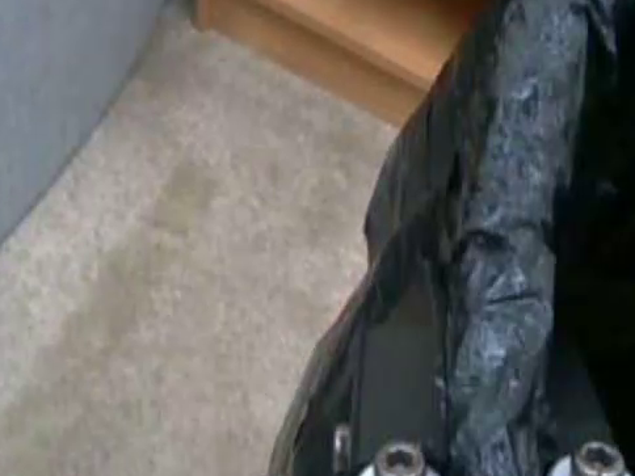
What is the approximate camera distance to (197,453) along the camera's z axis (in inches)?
19.05

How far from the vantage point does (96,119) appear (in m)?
0.660

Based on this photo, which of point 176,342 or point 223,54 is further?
point 223,54

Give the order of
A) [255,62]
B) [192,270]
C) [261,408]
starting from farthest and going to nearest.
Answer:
[255,62], [192,270], [261,408]

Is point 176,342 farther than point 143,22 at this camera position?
No

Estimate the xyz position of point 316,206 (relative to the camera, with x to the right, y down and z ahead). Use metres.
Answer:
(0.002, -0.023, 0.685)

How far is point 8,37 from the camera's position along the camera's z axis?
1.640ft

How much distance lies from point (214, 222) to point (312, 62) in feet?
0.821

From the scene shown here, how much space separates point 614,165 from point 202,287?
0.444 metres

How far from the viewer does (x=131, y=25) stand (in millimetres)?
699

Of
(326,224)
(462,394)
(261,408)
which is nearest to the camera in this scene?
(462,394)

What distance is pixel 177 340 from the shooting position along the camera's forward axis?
541mm

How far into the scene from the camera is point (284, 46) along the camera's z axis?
0.813m

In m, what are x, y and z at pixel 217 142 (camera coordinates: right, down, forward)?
(-0.102, -0.074, 0.705)

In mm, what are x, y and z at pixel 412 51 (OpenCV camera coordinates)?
(119, -170, 798)

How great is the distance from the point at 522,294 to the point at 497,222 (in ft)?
0.033

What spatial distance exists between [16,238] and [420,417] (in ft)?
1.757

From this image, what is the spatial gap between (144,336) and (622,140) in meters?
0.432

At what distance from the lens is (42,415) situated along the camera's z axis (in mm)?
474

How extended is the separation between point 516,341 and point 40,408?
0.450 meters

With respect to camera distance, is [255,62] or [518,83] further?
[255,62]

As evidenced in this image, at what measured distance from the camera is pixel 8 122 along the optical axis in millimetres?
524

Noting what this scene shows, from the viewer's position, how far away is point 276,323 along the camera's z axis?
57.6 centimetres
